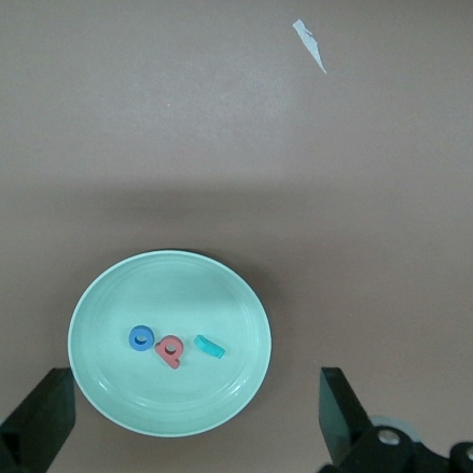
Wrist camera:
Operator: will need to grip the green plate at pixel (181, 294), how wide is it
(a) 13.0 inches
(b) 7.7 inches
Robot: b
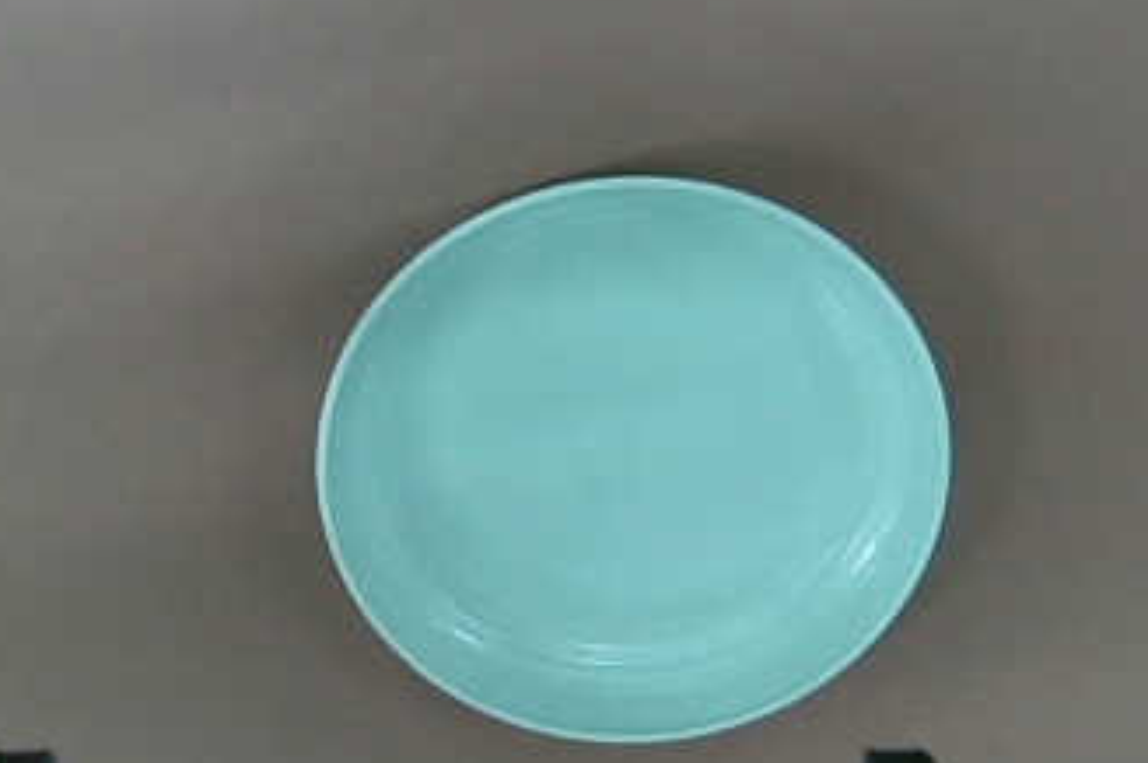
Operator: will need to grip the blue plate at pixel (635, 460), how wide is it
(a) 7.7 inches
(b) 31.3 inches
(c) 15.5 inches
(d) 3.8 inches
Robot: a
